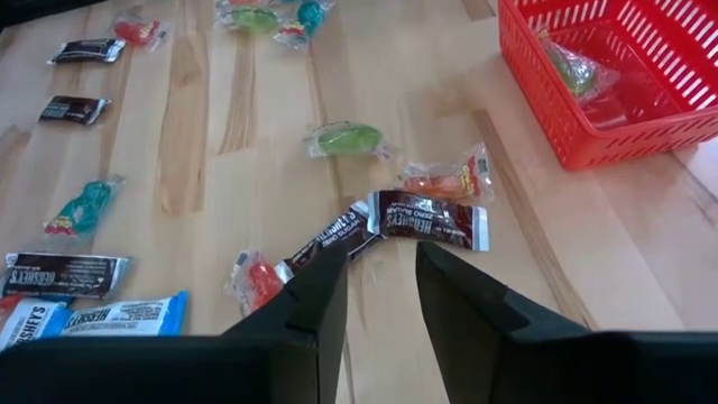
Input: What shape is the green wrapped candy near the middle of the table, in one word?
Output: Oval
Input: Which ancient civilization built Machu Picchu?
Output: The Inca
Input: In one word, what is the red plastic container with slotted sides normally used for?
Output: Storage
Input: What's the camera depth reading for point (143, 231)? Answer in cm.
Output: 26.4 centimetres.
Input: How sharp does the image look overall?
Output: The image is slightly soft, but the objects are still easy to make out.
